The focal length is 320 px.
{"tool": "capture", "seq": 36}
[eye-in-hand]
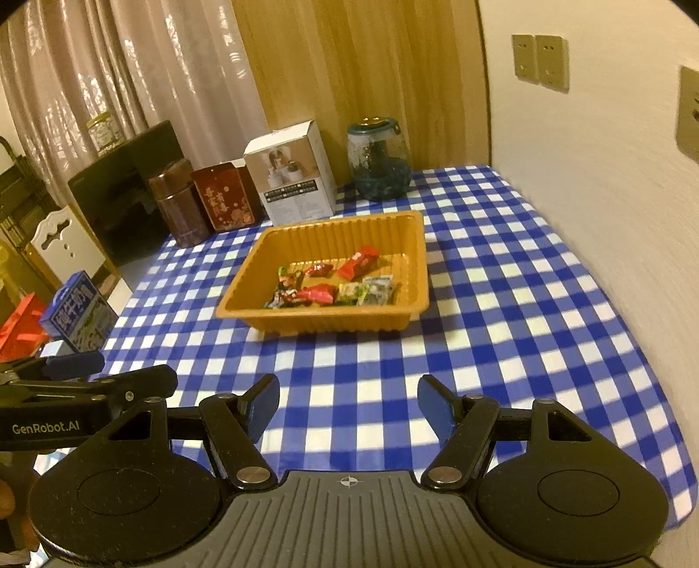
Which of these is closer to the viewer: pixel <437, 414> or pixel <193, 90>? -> pixel <437, 414>
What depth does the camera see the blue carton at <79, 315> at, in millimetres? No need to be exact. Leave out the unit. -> 782
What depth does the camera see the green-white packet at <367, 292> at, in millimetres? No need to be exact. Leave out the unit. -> 444
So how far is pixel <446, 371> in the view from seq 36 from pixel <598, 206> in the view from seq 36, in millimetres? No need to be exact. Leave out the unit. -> 327
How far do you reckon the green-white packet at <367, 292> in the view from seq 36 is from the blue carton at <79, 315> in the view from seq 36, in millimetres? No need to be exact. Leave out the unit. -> 953
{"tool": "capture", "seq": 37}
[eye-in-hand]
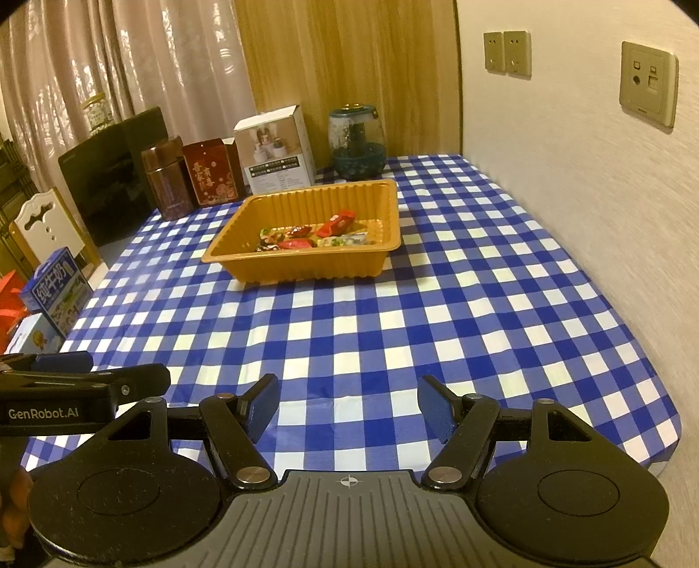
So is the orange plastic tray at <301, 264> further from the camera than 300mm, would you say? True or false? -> True
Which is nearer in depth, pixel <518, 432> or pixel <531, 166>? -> pixel <518, 432>
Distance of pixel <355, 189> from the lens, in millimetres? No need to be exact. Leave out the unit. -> 542
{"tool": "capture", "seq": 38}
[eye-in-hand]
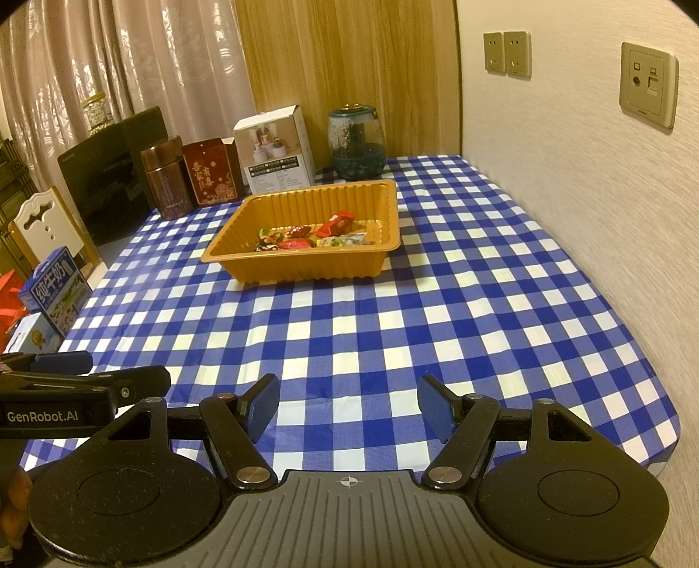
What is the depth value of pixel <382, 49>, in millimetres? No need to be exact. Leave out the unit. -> 597
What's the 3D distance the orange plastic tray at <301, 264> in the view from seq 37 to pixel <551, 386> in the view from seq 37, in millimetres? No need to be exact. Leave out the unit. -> 341
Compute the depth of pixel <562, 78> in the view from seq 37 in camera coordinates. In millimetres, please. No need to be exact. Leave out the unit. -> 317
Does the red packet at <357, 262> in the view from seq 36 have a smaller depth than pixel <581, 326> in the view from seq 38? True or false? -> False
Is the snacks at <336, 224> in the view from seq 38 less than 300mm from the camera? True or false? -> False
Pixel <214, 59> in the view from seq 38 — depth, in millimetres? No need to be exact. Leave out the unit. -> 1184
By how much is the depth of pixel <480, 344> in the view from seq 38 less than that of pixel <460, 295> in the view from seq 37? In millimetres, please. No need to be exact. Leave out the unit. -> 61
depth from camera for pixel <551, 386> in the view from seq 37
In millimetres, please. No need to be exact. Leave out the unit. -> 279
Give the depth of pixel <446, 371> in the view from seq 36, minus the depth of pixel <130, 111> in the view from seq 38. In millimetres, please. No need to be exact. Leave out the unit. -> -863
